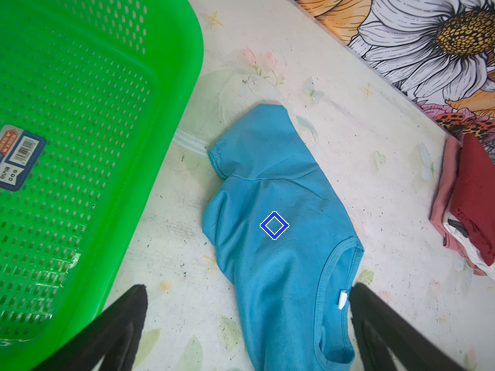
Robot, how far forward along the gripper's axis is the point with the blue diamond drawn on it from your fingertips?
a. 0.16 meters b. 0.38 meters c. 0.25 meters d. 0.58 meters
a
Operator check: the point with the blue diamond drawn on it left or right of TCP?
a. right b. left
a
